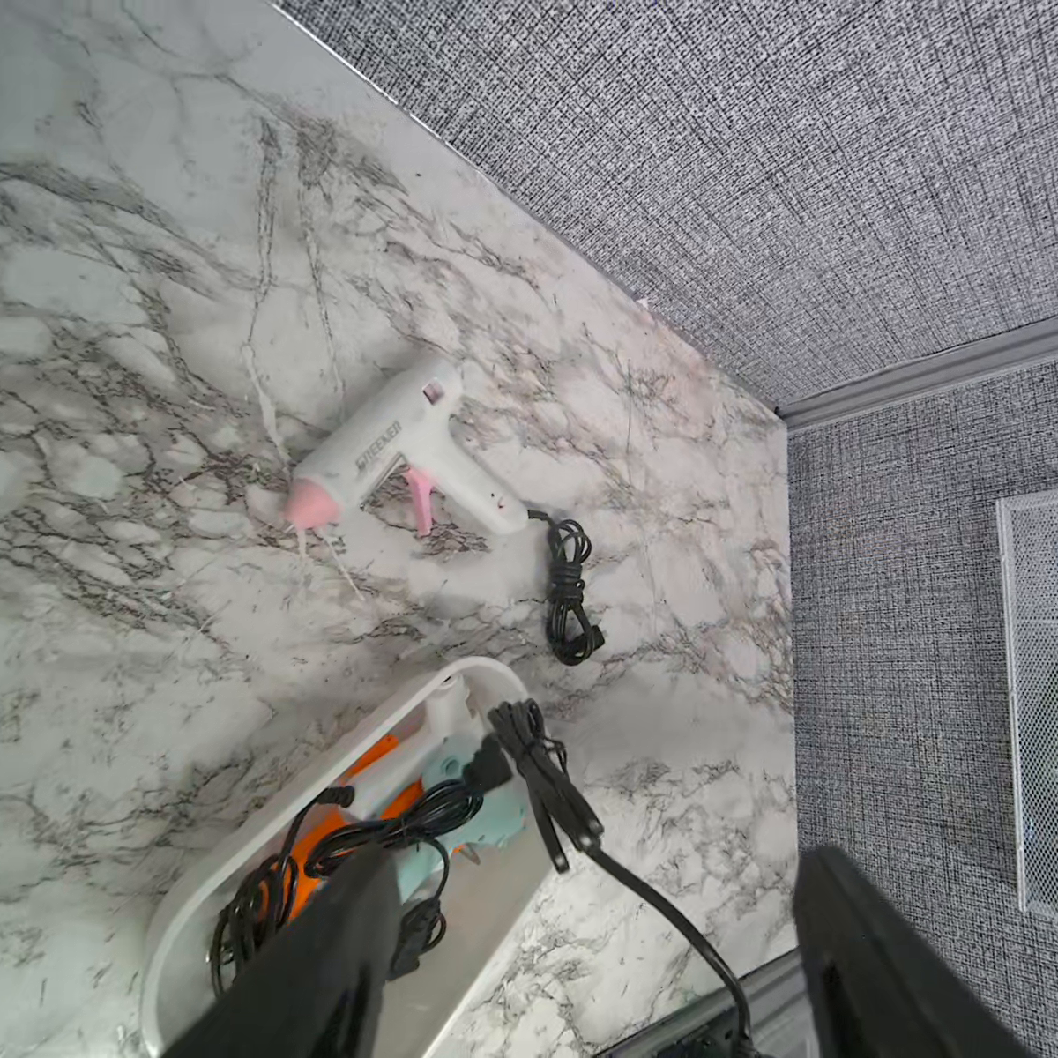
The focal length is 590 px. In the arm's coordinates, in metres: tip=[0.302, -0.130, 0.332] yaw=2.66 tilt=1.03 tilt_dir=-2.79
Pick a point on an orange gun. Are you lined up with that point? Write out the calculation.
Orange gun: at (324, 826)
Spot straight below the gripper: (129, 741)
Gap right in the image: about 0.084 m
Gap up in the image: about -0.044 m
Image right, in the arm's axes = (cos(yaw), sin(yaw)) = (cos(2.66), sin(2.66)) = (-0.886, 0.463)
Image up, in the arm's axes = (-sin(yaw), cos(yaw)) = (-0.463, -0.886)
Move = gap right * image right + gap up * image up = 0.084 * (-0.886, 0.463) + (-0.044) * (-0.463, -0.886) = (-0.054, 0.078) m
Goal = tip + move = (0.302, -0.130) + (-0.054, 0.078) = (0.248, -0.052) m
Length of the move = sqrt((-0.054)^2 + 0.078^2) = 0.095 m
Lined up (within 0.02 m)? 0.095 >= 0.02, so no
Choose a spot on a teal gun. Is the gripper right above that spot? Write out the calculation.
Teal gun: at (494, 823)
Spot straight below the gripper: (129, 741)
Gap right in the image: about 0.194 m
Gap up in the image: about -0.058 m
Image right, in the arm's axes = (cos(yaw), sin(yaw)) = (cos(2.66), sin(2.66)) = (-0.886, 0.463)
Image up, in the arm's axes = (-sin(yaw), cos(yaw)) = (-0.463, -0.886)
Move = gap right * image right + gap up * image up = 0.194 * (-0.886, 0.463) + (-0.058) * (-0.463, -0.886) = (-0.145, 0.141) m
Goal = tip + move = (0.302, -0.130) + (-0.145, 0.141) = (0.157, 0.011) m
Length of the move = sqrt((-0.145)^2 + 0.141^2) = 0.202 m
Lined up (within 0.02 m)? 0.202 >= 0.02, so no
